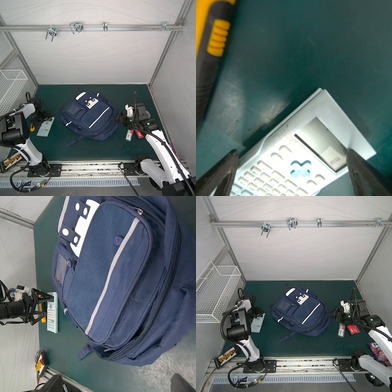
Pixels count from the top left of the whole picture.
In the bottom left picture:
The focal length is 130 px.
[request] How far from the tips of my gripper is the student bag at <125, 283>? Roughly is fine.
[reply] Roughly 148 millimeters
